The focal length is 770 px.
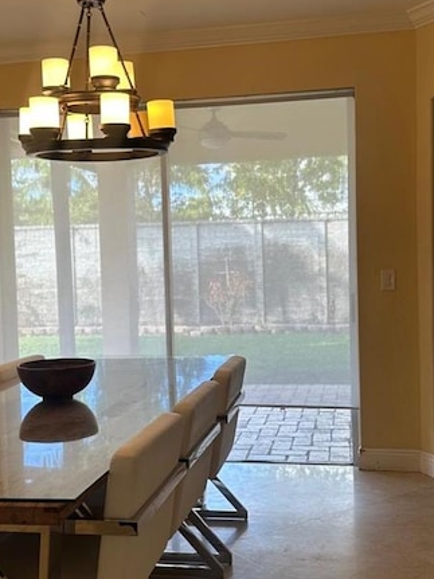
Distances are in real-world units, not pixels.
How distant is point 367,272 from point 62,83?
2300 millimetres

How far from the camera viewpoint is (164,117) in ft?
10.4

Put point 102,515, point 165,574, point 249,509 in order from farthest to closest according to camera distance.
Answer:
point 249,509 → point 165,574 → point 102,515

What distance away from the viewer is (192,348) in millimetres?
5168

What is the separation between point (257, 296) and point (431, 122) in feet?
5.13

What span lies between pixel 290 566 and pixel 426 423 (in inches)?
64.2

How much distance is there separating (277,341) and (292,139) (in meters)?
1.33

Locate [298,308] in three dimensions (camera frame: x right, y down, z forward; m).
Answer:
(0.54, 0.12, 5.12)

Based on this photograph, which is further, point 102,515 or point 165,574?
point 165,574

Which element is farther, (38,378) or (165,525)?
(38,378)

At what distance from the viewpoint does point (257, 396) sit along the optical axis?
5.36m

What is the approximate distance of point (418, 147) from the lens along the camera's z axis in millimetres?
4508

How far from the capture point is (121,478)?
1.98 m

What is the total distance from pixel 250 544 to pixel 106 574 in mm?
1626

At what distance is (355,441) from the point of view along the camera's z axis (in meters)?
5.03

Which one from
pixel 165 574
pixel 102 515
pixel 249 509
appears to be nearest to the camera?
pixel 102 515

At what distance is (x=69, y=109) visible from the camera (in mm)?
3019

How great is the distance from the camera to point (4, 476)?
6.85 ft

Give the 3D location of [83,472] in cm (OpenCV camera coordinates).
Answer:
(-37, 50, 213)

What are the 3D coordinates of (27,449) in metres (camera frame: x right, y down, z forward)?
(-0.58, 0.49, 2.36)

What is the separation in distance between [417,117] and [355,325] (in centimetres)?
133

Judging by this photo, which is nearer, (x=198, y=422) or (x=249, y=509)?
(x=198, y=422)

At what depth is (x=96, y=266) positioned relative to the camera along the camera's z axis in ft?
16.9
